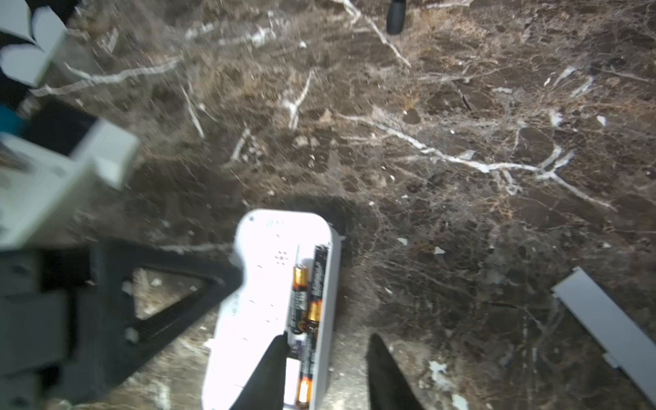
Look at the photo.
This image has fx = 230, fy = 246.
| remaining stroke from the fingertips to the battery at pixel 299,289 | 54 millimetres |
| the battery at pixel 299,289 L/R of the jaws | left |
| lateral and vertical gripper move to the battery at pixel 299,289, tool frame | left by 18 millimetres, down by 26 millimetres |
